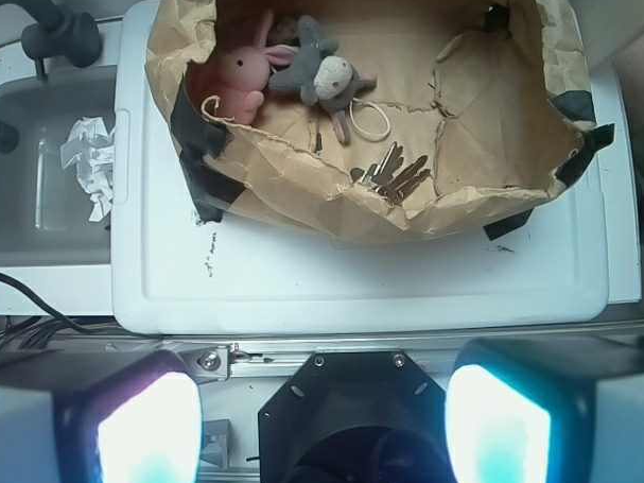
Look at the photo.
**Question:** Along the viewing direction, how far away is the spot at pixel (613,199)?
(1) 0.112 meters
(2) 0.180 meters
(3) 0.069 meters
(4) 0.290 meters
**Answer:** (4)

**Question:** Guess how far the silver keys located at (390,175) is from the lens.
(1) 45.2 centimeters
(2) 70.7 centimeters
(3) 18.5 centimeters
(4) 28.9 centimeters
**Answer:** (4)

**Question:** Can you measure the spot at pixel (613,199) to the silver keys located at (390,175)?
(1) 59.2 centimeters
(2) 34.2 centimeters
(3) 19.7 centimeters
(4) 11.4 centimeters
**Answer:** (3)

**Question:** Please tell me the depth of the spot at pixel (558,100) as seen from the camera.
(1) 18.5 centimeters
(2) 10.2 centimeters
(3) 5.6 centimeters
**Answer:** (1)

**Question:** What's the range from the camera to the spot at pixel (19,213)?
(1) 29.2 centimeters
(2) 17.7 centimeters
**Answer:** (1)

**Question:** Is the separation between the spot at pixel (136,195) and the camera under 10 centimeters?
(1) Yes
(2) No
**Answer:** (2)

